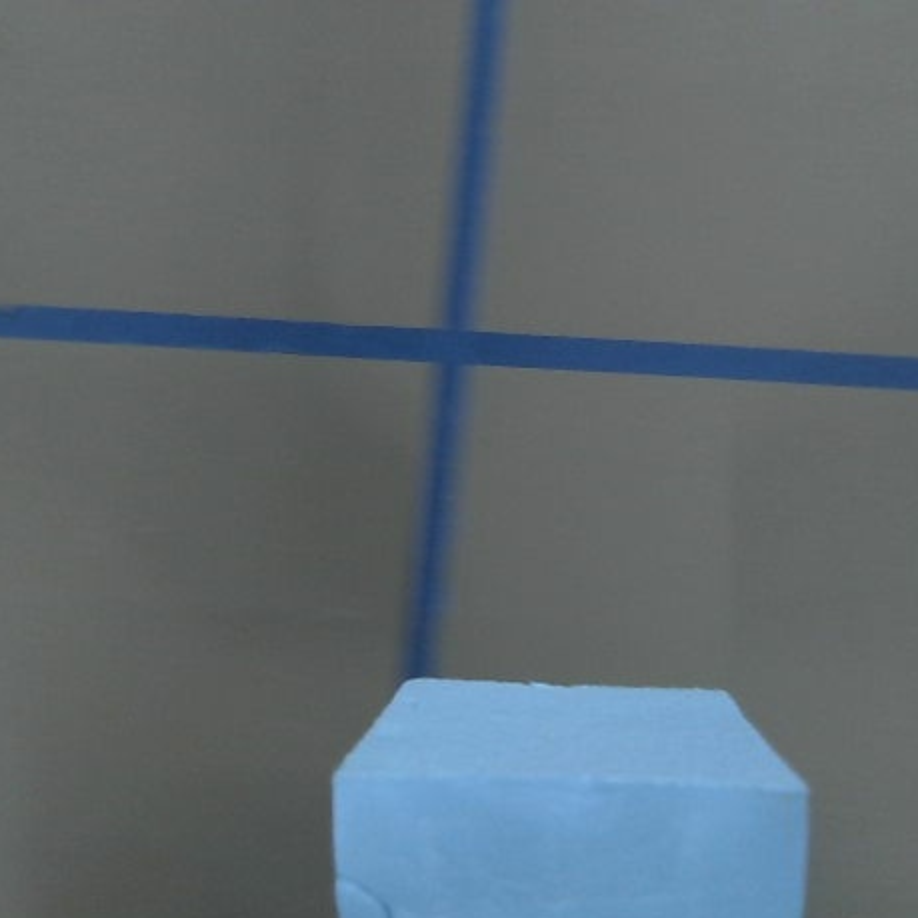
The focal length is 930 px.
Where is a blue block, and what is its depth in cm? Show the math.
Position in the image: (523, 821)
Endpoints: (335, 820), (807, 820)
Size in pixels = 807 − 335 = 472 px
Real size ≈ 6.6 cm
Depth = focal length × real size / size in pixels = 930 × 6.6 / 472 = 13.0 cm
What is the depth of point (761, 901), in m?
0.12
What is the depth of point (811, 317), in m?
0.28
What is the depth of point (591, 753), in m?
0.14
